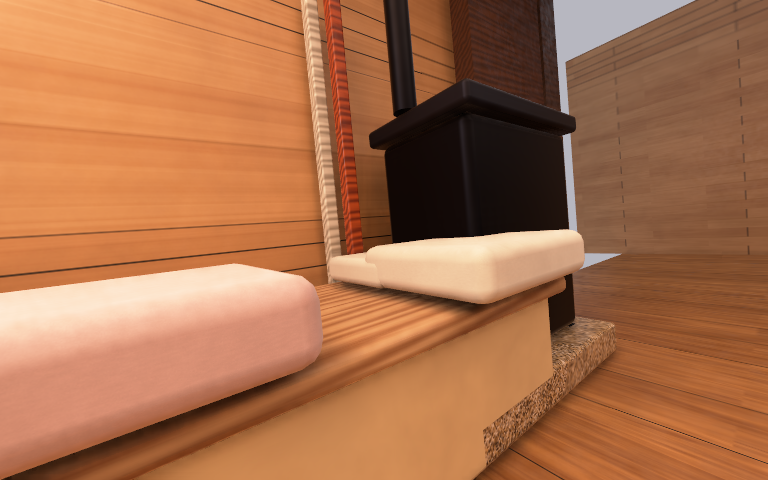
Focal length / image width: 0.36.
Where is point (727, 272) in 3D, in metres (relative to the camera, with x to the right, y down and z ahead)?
(3.235, 0.306, 2.777)

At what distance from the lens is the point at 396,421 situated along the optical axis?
0.636 meters

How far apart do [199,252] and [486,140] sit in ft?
3.773

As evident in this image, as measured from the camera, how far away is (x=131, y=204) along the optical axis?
3.333 feet

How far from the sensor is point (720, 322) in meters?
1.664

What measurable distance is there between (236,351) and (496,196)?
98.6 centimetres

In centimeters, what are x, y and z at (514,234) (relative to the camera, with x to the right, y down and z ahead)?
(41.6, -1.8, 94.1)

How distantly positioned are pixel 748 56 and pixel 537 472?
535.6cm

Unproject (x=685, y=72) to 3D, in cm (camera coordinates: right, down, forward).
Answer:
(389.9, -216.6, 381.3)

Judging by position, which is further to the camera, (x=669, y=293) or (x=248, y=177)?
(x=669, y=293)

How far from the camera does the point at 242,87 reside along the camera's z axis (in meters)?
1.235

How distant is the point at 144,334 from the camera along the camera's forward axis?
303 mm

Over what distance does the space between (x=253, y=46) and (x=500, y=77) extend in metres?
1.572

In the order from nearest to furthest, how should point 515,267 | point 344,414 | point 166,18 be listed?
point 344,414 < point 515,267 < point 166,18

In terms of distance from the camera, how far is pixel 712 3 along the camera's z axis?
3.580 metres

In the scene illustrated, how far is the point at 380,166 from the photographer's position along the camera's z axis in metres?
1.644

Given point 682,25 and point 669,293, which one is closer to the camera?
point 669,293

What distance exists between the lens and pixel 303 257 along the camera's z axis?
4.493 feet

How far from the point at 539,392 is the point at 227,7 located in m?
1.887

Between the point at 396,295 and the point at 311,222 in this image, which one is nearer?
the point at 396,295

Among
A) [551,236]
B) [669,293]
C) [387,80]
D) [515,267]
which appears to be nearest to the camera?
[515,267]

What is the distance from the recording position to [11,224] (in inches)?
33.77

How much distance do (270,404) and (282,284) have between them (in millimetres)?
190
